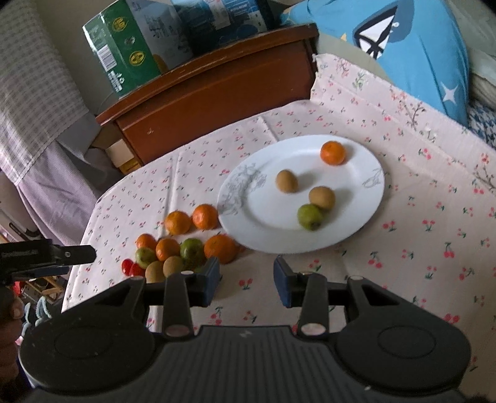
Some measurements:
Q: What's the range from the camera to the green box? Reply in plain English.
A: From where the picture was taken, the green box is about 330 mm away.
Q: Does the green fruit measure less than 10 mm from side to side? Reply YES or NO.
A: NO.
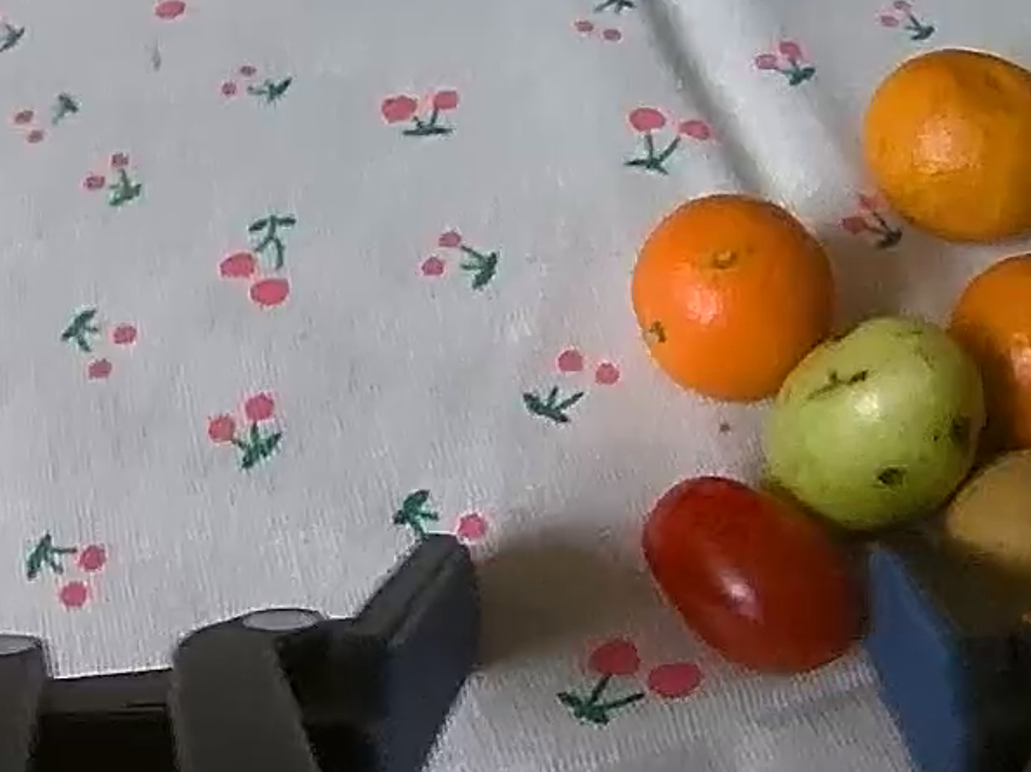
Q: What's the range from the camera to the cherry-print tabletop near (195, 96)? Reply in plain English.
A: From where the picture was taken, the cherry-print tabletop is about 228 mm away.
Q: Does the small red oval tomato measure less than 40 mm from side to side? Reply YES or NO.
A: YES.
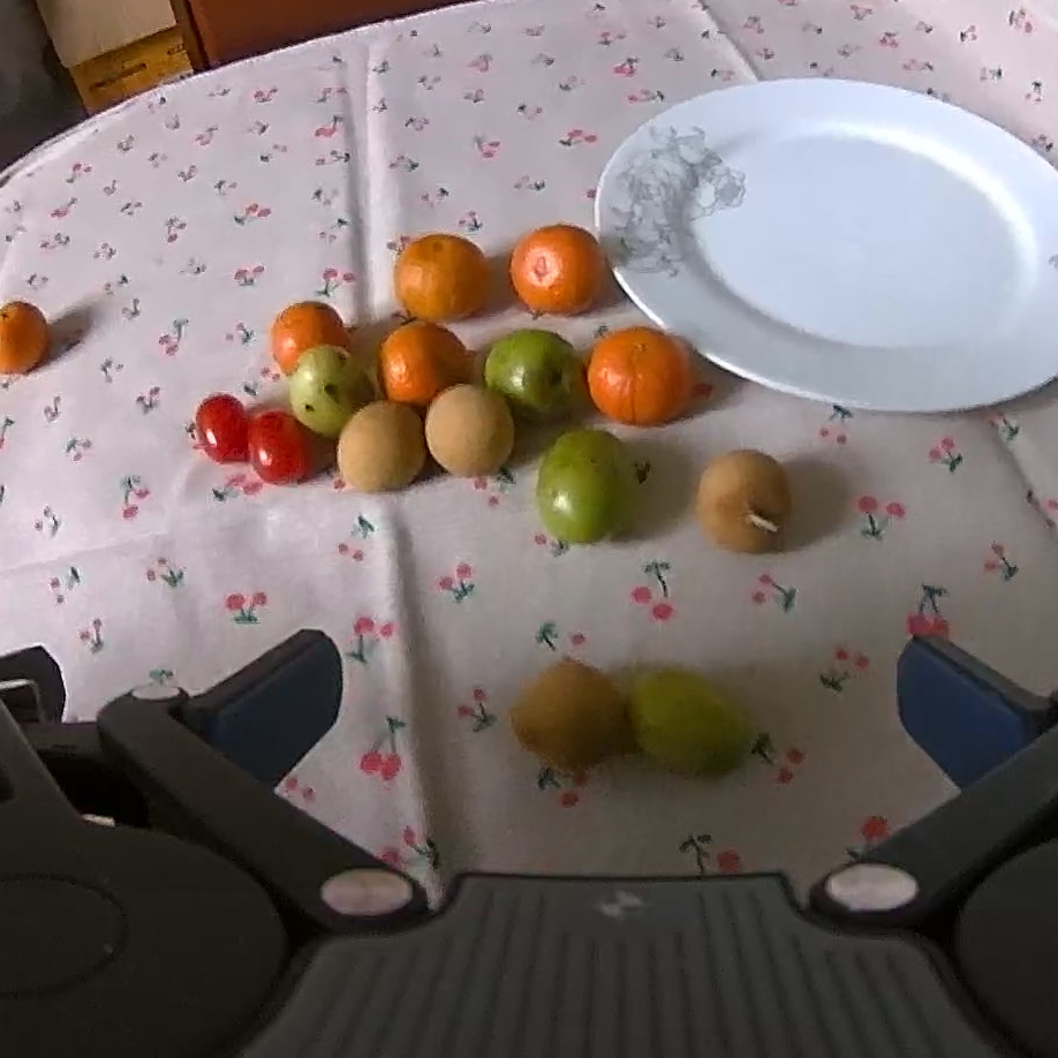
Q: What's the range from the camera to the green fruit near (688, 723)? Reply in plain English.
A: From where the picture was taken, the green fruit near (688, 723) is about 196 mm away.
